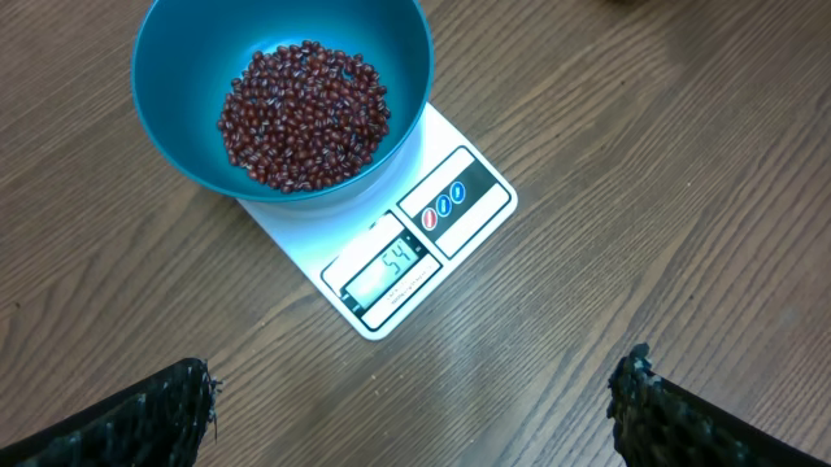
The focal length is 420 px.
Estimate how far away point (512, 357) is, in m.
0.303
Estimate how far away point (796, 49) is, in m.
0.364
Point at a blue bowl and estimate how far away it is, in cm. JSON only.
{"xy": [200, 38], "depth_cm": 26.8}
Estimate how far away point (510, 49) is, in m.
0.356
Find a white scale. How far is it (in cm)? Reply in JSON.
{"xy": [377, 239], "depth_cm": 29.7}
